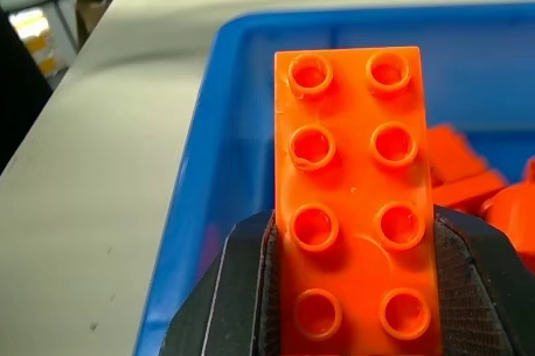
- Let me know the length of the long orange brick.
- 2.4 inches.
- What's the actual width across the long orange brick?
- 1.2 inches.
